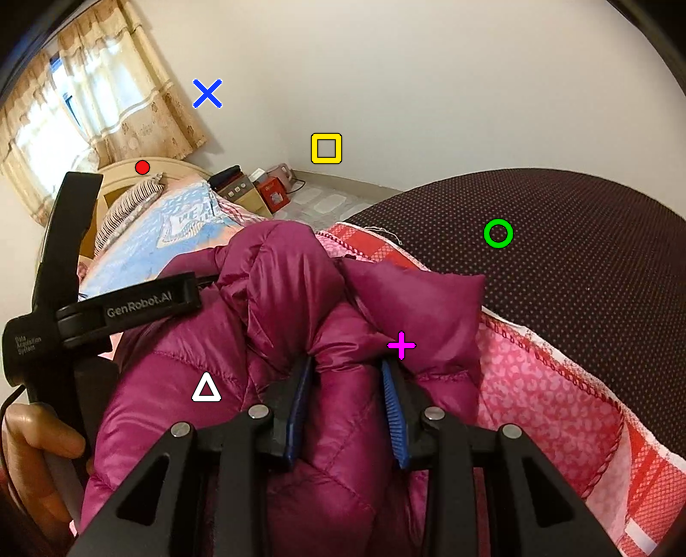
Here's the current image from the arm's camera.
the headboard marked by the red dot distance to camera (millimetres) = 1217
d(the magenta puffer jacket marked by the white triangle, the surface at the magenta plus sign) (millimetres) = 92
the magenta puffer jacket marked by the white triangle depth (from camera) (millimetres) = 104
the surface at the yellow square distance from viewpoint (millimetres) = 1366
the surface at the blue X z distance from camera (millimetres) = 1284
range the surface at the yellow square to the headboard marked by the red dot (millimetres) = 1258
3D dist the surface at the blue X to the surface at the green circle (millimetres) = 2091
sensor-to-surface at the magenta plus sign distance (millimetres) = 114
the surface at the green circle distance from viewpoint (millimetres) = 167
